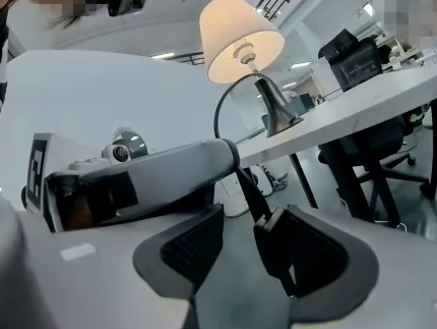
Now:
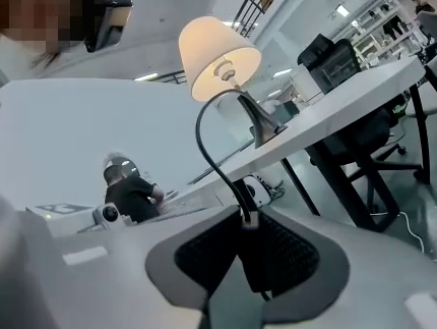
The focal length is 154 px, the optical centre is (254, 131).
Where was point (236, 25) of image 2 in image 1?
[258, 11]
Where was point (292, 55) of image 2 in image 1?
[312, 48]
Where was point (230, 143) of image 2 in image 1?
[239, 129]
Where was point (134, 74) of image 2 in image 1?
[151, 52]
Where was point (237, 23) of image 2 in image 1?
[259, 10]
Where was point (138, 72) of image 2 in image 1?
[155, 50]
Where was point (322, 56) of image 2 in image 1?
[344, 52]
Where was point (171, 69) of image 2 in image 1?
[188, 50]
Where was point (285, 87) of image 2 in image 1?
[301, 80]
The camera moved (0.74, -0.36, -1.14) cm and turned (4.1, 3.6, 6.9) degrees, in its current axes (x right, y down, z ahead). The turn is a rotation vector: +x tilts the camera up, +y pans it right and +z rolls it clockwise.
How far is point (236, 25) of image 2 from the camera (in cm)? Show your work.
In image 1: (258, 11)
Lens distortion: too large to triangulate
Depth ≈ 375.1 cm
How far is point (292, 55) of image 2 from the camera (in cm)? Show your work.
In image 1: (312, 48)
Lens distortion: too large to triangulate
Depth ≈ 295.2 cm
